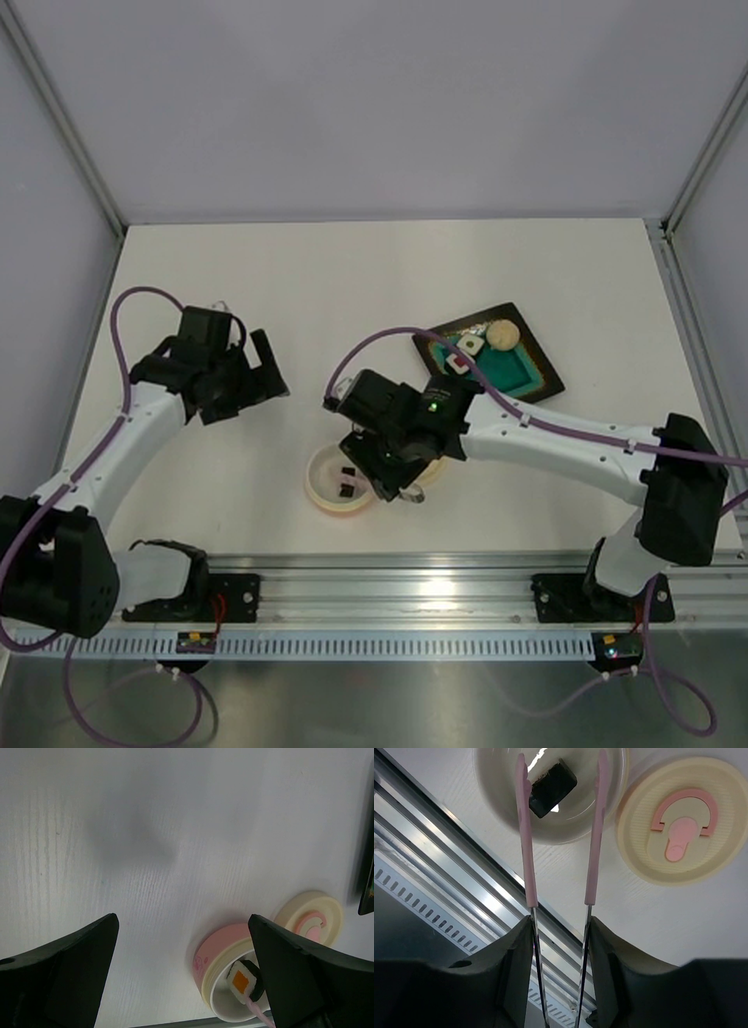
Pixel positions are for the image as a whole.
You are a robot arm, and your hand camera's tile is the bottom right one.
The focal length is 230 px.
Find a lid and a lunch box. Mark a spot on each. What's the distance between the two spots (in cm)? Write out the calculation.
Lid: pixel (678, 864), depth ≈ 22.2 cm
Lunch box: pixel (561, 826), depth ≈ 20.5 cm
Gap across the image ≈ 11.8 cm
Depth gap = 22.2 - 20.5 = 1.7 cm
Straight-line distance = √(gap across the image² + depth gap²) = √(11.8² + 1.7²) = 11.9 cm
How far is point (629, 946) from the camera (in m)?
0.094
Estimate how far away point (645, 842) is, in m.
0.217
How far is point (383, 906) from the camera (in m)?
0.311
